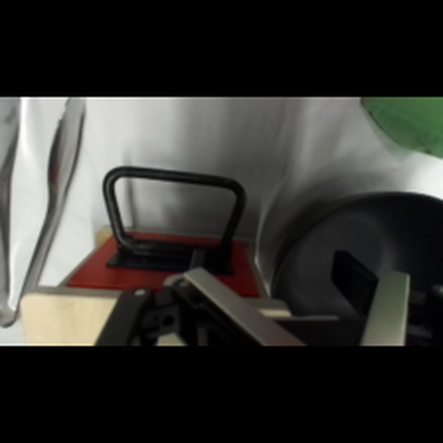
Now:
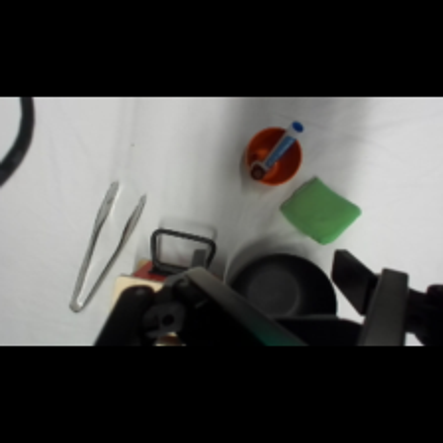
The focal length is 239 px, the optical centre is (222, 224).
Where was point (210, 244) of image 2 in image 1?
[228, 187]
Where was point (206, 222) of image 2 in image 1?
[215, 145]
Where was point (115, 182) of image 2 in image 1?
out of view
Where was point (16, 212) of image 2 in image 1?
out of view
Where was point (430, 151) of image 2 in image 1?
out of view
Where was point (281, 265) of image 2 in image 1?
[358, 215]
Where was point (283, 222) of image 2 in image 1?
[365, 132]
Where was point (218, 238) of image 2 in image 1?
[241, 175]
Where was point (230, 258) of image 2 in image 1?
[264, 210]
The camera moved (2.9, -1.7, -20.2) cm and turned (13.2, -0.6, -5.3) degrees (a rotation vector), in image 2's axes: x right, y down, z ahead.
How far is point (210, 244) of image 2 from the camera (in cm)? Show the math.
Match in image 1: (228, 187)
Lens distortion: small
Without the rotation = (228, 187) rotated by (-13.2, 0.6, 5.3) degrees = (231, 243)
Shift in x = 231 - 210 = 21 px
Pixels from centre = 231 - 222 = 9 px
Depth = (focal length · move right - pixels from centre · move ahead) / shift = (239 · 2.9 - 9 · (-20.2)) / 21 = (693.1 - (-181.8)) / 21 = 874.9 / 21 = 41.7 cm
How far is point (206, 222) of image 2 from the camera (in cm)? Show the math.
Match in image 1: (215, 145)
Lens distortion: small
Without the rotation = (215, 145) rotated by (-13.2, 0.6, 5.3) degrees = (222, 202)
Shift in y = 202 - 222 = -20 px
Pixels from centre = 202 - 224 = -22 px
Depth = (focal length · move down - pixels from centre · move ahead) / shift = (239 · (-1.7) - (-22) · (-20.2)) / (-20) = (-406.3 - 444.4) / (-20) = -850.7 / (-20) = 42.5 cm
